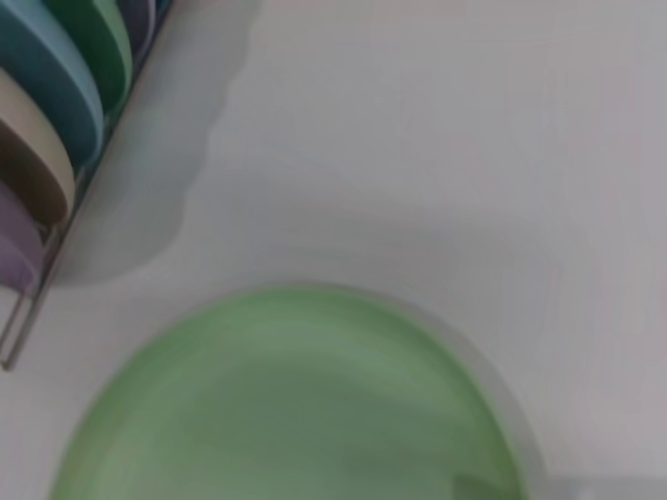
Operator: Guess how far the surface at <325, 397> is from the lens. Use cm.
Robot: 27.0 cm
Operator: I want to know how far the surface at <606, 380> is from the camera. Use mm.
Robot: 252 mm
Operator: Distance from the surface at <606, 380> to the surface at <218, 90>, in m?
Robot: 0.239 m
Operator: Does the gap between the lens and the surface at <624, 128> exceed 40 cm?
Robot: No
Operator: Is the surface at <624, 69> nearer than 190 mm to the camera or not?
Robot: No
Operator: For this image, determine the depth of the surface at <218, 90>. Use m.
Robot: 0.345 m
